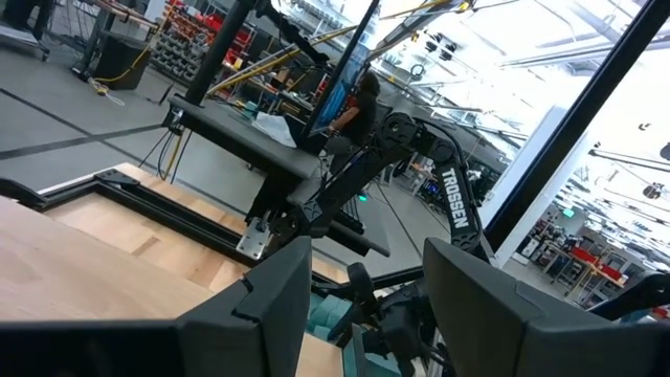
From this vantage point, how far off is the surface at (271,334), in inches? That's 2.5 in.
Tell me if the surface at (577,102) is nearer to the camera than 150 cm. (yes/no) Yes.
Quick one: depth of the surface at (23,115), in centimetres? I'd say 232.1 cm.
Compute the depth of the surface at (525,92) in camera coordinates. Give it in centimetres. Roughly 445.7 cm from the viewpoint.
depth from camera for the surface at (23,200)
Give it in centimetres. The surface at (23,200) sits about 48.1 cm away.
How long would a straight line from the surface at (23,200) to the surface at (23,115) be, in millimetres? Somewhere around 2579 mm.
